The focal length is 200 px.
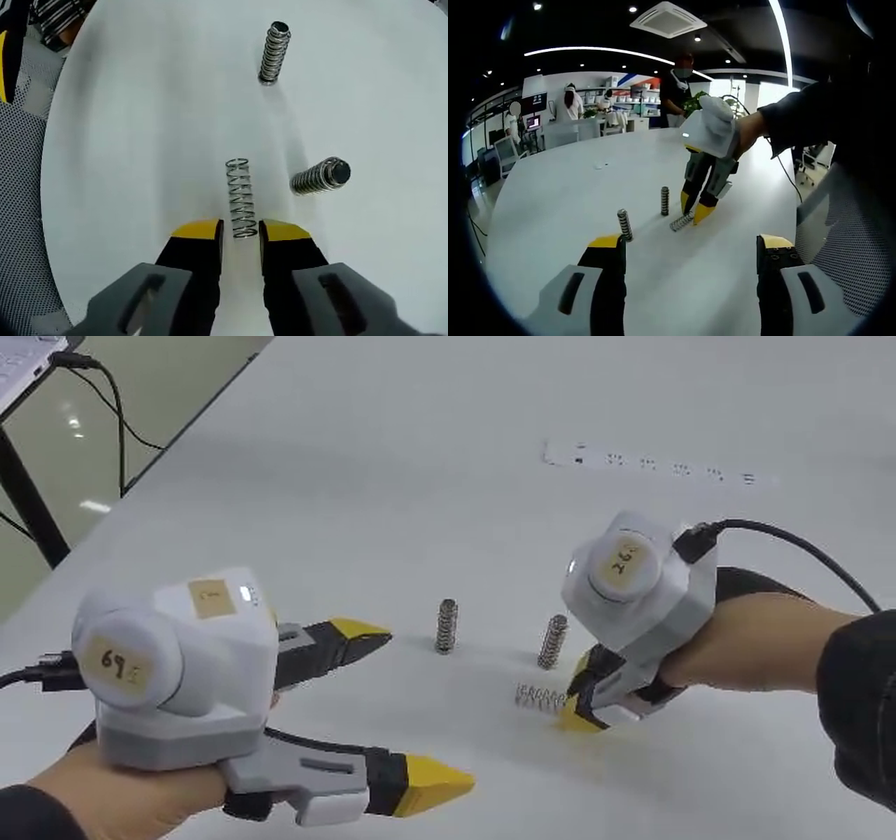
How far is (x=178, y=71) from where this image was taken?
15.7cm

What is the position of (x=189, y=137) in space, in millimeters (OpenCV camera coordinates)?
(-25, -22, 141)

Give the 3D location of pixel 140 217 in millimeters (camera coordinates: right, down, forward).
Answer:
(-58, 36, 128)

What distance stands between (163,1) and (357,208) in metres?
0.33

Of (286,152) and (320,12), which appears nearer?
(286,152)

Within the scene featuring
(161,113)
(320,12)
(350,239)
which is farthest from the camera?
(320,12)

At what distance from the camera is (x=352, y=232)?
0.12m

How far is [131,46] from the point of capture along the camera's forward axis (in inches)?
6.69

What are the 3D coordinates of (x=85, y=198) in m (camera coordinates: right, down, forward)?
(-0.113, 0.029, 0.132)

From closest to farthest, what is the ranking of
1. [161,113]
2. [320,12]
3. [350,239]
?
[350,239], [161,113], [320,12]

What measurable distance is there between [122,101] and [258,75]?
0.12 meters

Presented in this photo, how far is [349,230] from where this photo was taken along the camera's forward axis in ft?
0.39

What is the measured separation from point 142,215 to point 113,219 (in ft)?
0.08

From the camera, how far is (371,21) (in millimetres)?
178

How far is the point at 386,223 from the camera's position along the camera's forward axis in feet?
0.38

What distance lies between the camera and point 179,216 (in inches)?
5.00

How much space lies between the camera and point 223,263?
0.388ft

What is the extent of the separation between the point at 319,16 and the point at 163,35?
19.5cm

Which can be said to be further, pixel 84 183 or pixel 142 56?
pixel 142 56

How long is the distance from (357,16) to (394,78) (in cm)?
12.2

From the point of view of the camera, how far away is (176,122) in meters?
0.14

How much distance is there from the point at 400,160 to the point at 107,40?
0.35m
